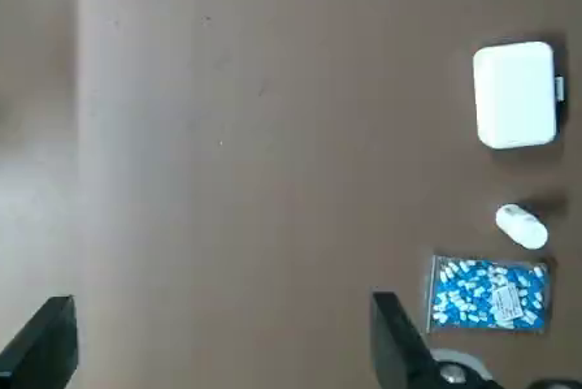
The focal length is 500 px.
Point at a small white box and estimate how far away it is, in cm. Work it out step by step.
Location: (517, 86)
Opposite edges: (515, 44), (522, 145)
Apparent span = sqrt((522 - 515)^2 + (145 - 44)^2) = 101 px
True span ≈ 10.5 cm
Depth = focal length * true span / apparent span = 500 * 10.5 / 101 = 52.0 cm
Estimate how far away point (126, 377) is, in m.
0.62
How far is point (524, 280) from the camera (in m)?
0.57
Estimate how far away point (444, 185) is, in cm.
57.0
